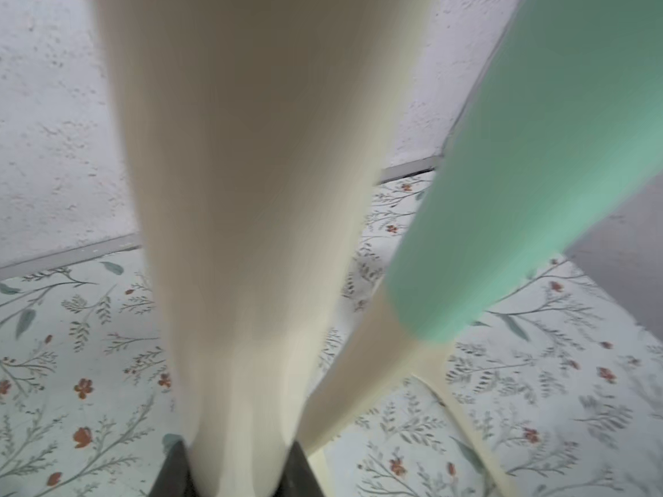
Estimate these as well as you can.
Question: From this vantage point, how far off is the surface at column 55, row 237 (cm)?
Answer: Approx. 38.2 cm.

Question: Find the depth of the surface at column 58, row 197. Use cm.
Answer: Approx. 35.4 cm.

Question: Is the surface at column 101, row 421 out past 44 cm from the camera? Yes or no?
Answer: No.

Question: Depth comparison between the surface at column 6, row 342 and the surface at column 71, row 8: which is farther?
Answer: The surface at column 6, row 342.

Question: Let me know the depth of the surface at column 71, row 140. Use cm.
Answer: Approx. 32.2 cm.

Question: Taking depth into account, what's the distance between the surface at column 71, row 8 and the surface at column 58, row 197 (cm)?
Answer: Approx. 18.2 cm.

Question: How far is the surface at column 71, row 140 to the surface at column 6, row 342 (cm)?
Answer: Approx. 19.1 cm.

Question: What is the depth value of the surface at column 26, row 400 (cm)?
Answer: Approx. 28.4 cm.

